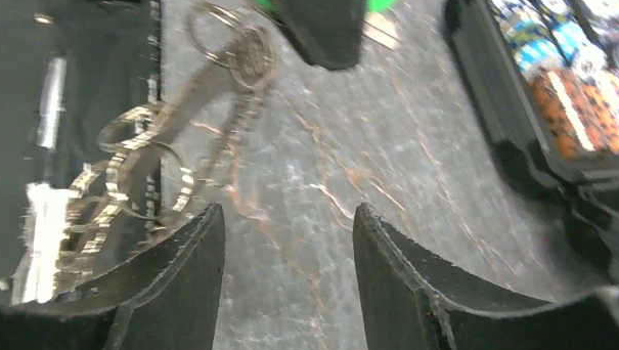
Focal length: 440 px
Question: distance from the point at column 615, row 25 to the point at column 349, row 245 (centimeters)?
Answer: 33.1cm

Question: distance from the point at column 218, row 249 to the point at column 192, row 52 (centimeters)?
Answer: 23.4cm

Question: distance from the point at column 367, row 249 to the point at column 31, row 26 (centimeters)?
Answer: 29.6cm

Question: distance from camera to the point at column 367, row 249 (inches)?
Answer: 5.0in

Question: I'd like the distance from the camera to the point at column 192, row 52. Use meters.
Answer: 0.331m

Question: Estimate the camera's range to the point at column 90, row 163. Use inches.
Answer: 10.7in

